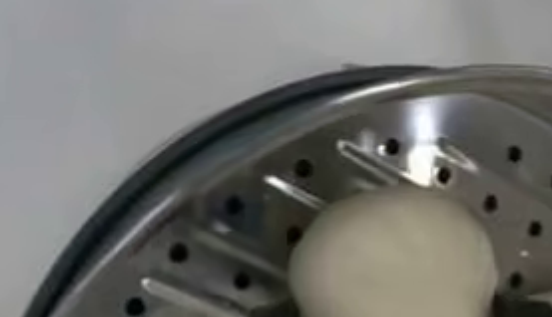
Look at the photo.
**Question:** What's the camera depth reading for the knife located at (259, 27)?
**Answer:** I can't find the knife in this picture.

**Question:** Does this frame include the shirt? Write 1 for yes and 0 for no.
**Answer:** 0

**Question:** What's the camera's distance to the smooth cream-white dough bun located at (393, 278)?
**Answer:** 223 mm.

